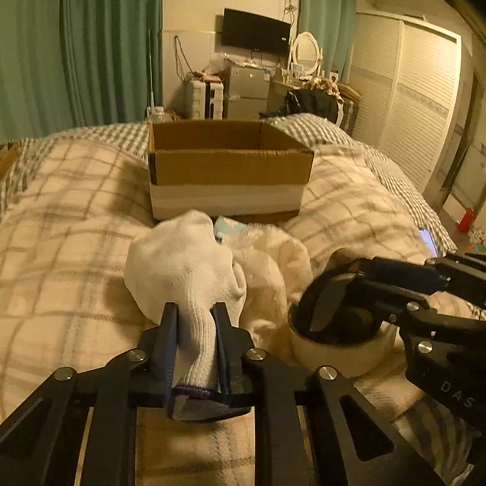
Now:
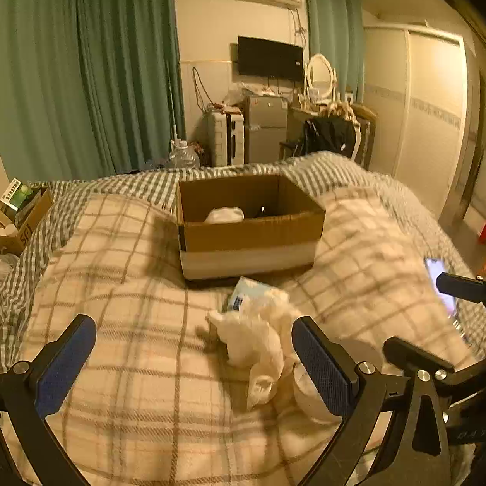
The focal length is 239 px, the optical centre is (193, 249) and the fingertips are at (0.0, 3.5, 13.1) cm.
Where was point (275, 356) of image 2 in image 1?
[278, 292]
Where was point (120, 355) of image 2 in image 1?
[73, 298]
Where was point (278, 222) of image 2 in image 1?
[262, 156]
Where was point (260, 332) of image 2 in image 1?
[258, 262]
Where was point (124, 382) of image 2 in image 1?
[74, 331]
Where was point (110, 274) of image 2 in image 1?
[71, 213]
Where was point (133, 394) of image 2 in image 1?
[84, 346]
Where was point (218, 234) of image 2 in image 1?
[193, 164]
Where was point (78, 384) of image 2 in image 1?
[19, 334]
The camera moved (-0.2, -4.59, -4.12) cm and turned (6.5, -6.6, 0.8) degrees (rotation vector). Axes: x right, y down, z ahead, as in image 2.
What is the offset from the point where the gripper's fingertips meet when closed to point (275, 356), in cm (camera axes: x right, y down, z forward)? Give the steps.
Same point in image 1: (278, 292)
Lens distortion: too large to triangulate
Estimated depth ≈ 17.2 cm
Right of the camera ≈ 6.7 cm
Down from the camera ≈ 8.7 cm
From the fingertips = (right, down, depth) - fingertips = (6.7, 8.7, 17.2) - (0.0, 3.5, 13.1) = (6.7, 5.2, 4.1) cm
If I closed now, would that point be between the fingertips? no
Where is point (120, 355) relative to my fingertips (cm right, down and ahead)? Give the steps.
Same point in image 1: (73, 298)
Lens distortion: too large to triangulate
Estimated depth ≈ 20.7 cm
Right of the camera ≈ -7.0 cm
Down from the camera ≈ 10.2 cm
From the fingertips = (right, down, depth) - fingertips = (-7.0, 10.2, 20.7) - (0.0, 3.5, 13.1) = (-7.0, 6.7, 7.6) cm
If I closed now, would that point be between the fingertips? no
